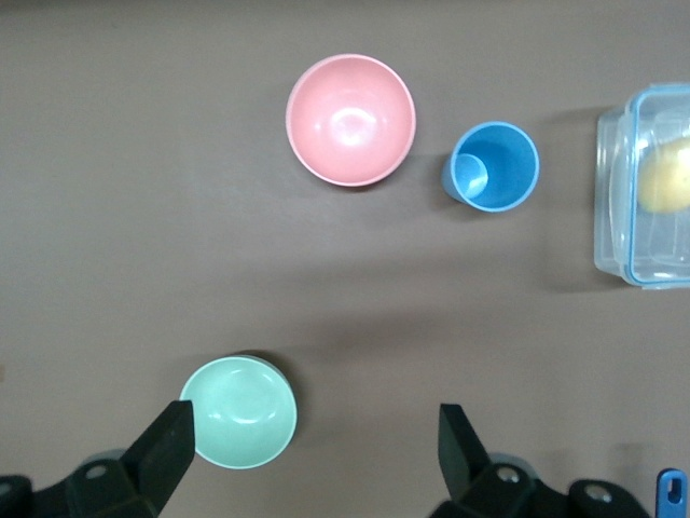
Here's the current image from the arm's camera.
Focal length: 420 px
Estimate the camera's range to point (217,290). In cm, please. 51.5 cm
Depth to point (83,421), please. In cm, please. 53.0 cm
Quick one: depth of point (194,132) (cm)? 49.8 cm
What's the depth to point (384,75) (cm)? 44.3 cm
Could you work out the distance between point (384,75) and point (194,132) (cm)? 23.3 cm
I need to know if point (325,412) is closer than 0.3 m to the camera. nope
